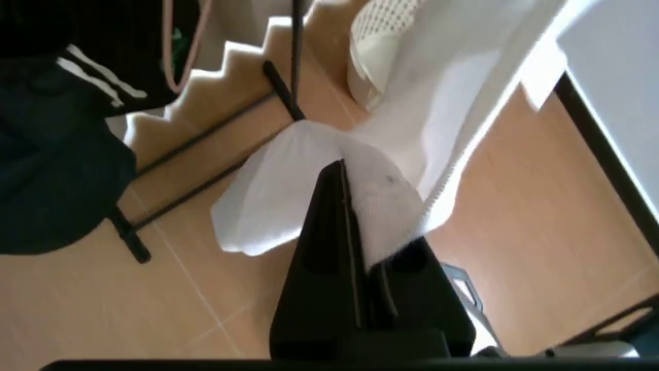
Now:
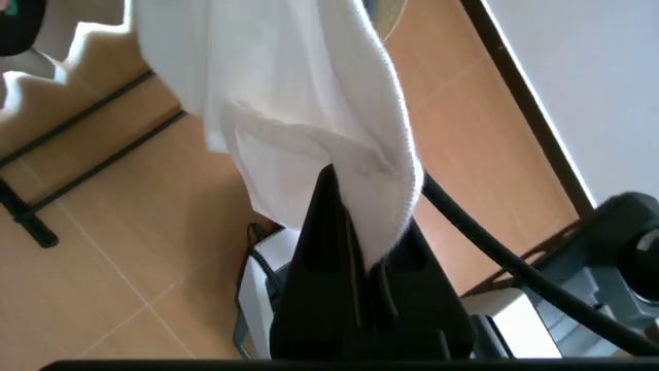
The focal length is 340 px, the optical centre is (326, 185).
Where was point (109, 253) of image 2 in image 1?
[191, 272]
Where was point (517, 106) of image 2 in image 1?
[589, 151]
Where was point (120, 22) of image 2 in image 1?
[219, 68]
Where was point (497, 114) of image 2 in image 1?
[568, 159]
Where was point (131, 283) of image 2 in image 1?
[207, 302]
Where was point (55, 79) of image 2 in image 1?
[163, 117]
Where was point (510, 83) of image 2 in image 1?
[582, 128]
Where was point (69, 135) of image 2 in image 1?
[169, 165]
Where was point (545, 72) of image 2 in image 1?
[622, 118]
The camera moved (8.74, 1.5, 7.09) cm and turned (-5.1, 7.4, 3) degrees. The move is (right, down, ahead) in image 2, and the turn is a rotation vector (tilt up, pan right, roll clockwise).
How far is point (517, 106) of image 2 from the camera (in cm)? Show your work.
Same point in image 1: (589, 151)
Lens distortion: small
Corrected for the turn = (589, 151) rotated by (5.1, -7.4, -3) degrees = (525, 113)
Shift in x = 525 - 517 = 8 px, too small to triangulate
Depth by eye ≈ 148.5 cm
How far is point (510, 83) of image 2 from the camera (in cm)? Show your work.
Same point in image 1: (582, 128)
Lens distortion: small
Corrected for the turn = (582, 128) rotated by (5.1, -7.4, -3) degrees = (519, 91)
Shift in x = 519 - 510 = 9 px, too small to triangulate
Depth by eye ≈ 144.3 cm
